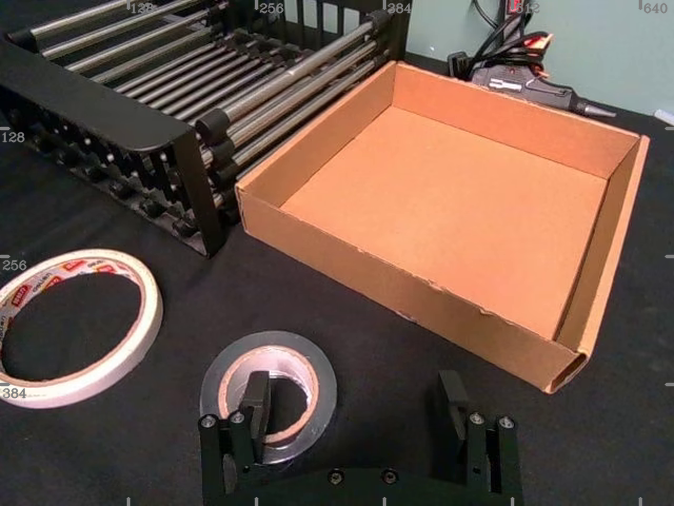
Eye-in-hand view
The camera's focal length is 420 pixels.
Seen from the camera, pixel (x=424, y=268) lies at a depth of 0.256 metres.
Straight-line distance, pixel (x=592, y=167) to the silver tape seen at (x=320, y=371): 0.264 metres.
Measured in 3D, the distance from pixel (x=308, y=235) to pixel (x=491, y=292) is 0.113 metres.
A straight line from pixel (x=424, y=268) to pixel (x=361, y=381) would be 0.084 metres long.
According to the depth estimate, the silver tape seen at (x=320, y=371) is 0.198 metres from the camera.
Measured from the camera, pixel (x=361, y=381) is 0.208 metres away.
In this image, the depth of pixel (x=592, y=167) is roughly 0.314 metres.
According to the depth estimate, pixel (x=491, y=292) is 0.244 metres from the camera.
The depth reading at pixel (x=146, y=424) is 0.192 metres.
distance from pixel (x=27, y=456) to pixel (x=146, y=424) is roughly 0.050 metres
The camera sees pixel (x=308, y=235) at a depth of 0.232 metres.
